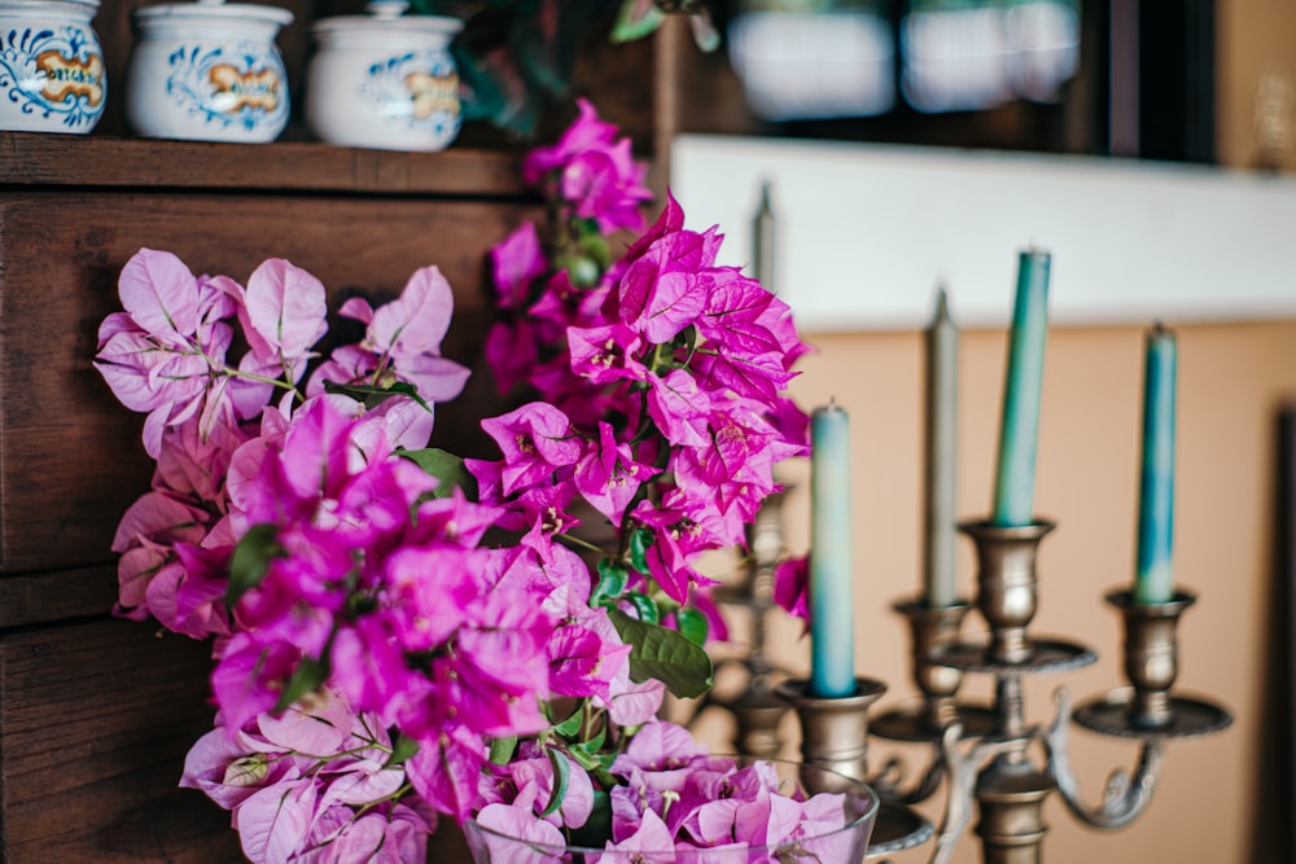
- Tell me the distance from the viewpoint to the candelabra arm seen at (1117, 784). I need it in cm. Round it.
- 113 centimeters.
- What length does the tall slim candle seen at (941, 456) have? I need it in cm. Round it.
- 17 centimeters.
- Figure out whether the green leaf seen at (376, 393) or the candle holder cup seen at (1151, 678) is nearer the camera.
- The green leaf.
